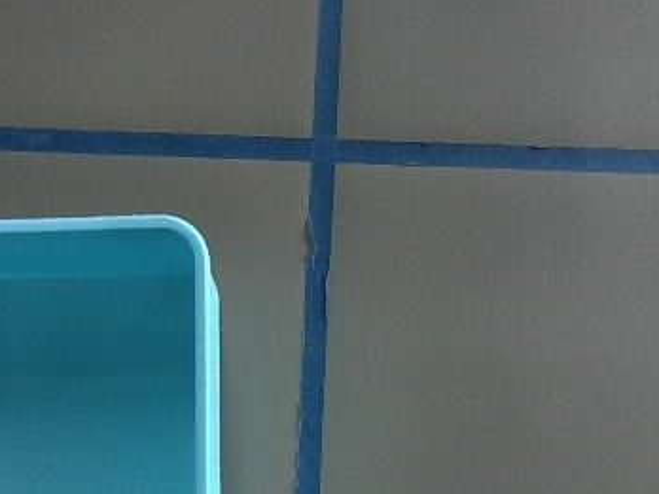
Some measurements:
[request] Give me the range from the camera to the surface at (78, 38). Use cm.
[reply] It's about 38.0 cm away.
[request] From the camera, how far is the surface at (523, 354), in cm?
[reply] Roughly 36.8 cm from the viewpoint.
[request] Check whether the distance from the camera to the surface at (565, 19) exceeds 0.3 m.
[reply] Yes.
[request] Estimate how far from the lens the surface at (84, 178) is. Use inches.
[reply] The camera is 14.7 in from the surface at (84, 178).
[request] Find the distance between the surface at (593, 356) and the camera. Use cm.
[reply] It's roughly 36.8 cm from the lens.
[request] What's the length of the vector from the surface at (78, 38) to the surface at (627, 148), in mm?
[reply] They're about 241 mm apart.
